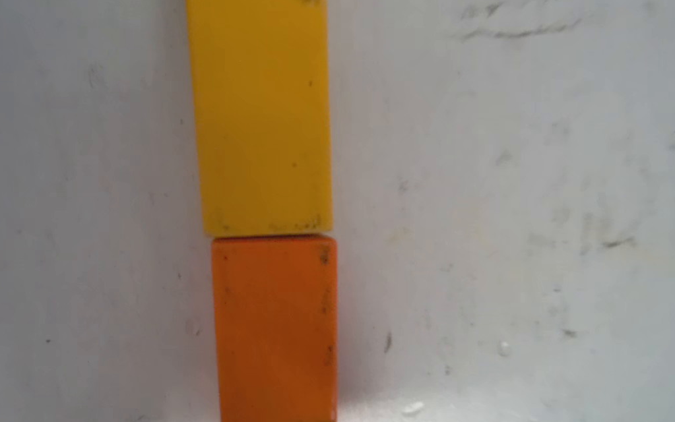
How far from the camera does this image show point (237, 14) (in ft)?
0.299

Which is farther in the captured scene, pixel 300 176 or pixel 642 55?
pixel 642 55

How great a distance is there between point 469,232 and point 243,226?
6.1cm

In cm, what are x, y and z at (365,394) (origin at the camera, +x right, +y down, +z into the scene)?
(0.7, 4.8, 11.8)

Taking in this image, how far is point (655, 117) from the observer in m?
0.131

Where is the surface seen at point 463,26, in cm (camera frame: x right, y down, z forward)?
(2.9, -4.0, 11.8)

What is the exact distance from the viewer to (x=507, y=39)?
0.121 metres

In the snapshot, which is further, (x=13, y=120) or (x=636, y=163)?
(x=636, y=163)

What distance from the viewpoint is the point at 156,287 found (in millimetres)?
105

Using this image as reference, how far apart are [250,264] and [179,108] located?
40mm

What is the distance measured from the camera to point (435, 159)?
119mm

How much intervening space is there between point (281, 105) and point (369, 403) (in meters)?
0.077

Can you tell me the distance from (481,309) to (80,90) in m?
0.113

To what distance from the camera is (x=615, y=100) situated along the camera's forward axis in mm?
128

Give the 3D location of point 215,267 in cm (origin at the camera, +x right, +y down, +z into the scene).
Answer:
(-2.6, 1.2, 9.0)

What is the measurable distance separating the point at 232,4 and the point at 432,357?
9.4cm

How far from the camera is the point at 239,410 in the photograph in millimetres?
92

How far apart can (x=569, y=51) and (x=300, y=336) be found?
0.094 m

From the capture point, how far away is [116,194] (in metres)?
0.102

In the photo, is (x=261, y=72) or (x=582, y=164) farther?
(x=582, y=164)

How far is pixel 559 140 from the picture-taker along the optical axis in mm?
126
